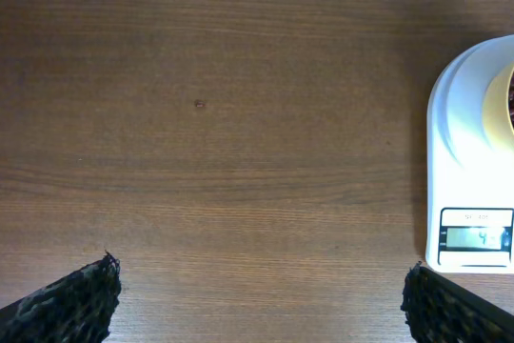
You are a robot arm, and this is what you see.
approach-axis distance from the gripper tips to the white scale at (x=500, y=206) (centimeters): 17.1
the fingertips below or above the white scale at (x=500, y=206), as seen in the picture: below
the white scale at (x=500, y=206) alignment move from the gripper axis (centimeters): right: 21.7 / down: 8.1
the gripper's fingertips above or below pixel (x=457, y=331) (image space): above
